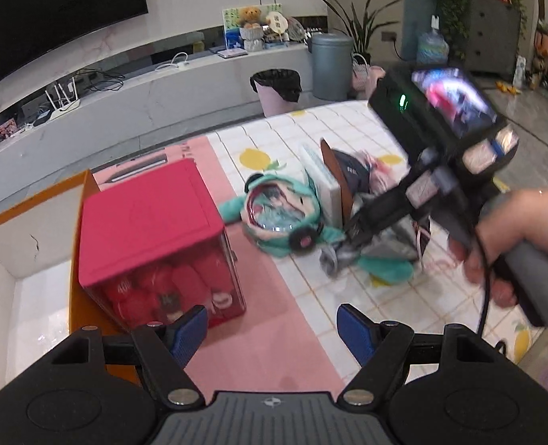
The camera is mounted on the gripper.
Input: Check which of the point at (524,287) and the point at (165,199) is farther from the camera.
Output: point at (165,199)
Input: Estimate how far the point at (524,287) lies from the point at (254,138) in the physical scene. Answer in millimetres. Just the number.
Output: 464
Input: Out of the point at (300,286) and the point at (165,117), which one is the farther away?
Output: point at (165,117)
Input: how about the point at (275,112), is it farther than 2000 mm from the camera
Output: no
